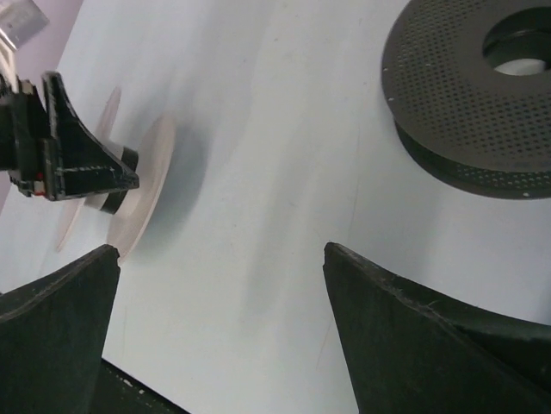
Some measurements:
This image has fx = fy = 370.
the dark grey perforated spool side-to-side offset relative to the gripper	Right by 18.9 cm.
end effector advance needed to reach the dark grey perforated spool	12.6 cm.
